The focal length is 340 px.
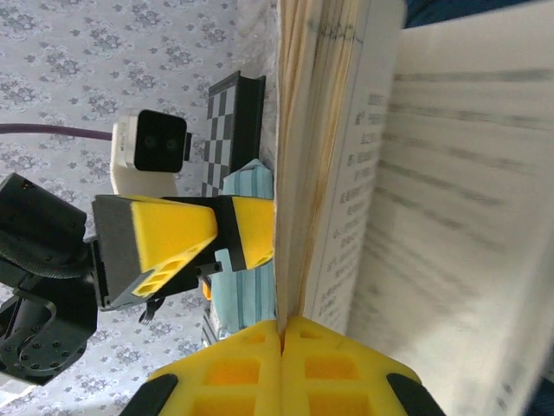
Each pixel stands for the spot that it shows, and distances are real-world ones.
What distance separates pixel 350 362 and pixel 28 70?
2.341 ft

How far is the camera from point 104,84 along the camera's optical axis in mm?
615

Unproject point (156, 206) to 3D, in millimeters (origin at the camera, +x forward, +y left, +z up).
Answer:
(159, 57, 1)

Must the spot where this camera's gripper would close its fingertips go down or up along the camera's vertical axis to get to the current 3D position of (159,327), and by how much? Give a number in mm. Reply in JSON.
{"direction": "down", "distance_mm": 228}

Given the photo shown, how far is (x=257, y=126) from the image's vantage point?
51.0 cm

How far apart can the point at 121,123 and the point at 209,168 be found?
384mm

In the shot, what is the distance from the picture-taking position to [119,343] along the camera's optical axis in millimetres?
716

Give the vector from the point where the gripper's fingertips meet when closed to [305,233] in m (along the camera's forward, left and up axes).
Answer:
(-0.006, -0.006, 0.029)

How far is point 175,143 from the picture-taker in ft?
0.826

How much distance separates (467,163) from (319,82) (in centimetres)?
10.7

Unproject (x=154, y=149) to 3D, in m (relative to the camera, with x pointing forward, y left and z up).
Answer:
(0.239, 0.088, 0.042)

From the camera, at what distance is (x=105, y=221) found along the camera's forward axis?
0.173m

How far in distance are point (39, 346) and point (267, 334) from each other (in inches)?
10.79

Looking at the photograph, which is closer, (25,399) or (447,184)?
(447,184)

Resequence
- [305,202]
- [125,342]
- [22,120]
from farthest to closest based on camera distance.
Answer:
1. [125,342]
2. [22,120]
3. [305,202]

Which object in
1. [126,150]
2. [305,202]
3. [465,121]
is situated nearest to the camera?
[305,202]

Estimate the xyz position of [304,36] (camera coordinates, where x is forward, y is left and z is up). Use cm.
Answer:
(6.8, -0.5, 3.5)

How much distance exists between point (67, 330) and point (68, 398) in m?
0.588

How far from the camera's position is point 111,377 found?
2.378 ft

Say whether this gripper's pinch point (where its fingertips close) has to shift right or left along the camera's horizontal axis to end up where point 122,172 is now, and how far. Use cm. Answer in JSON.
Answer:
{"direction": "left", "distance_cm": 10.8}

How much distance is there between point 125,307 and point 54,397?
2.318 ft

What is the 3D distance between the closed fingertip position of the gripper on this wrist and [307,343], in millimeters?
19

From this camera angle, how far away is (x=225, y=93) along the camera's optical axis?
0.542m

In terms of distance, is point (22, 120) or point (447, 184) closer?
point (447, 184)

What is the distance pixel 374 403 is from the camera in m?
0.056

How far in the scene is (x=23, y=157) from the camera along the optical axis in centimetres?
58.6

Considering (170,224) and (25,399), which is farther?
(25,399)
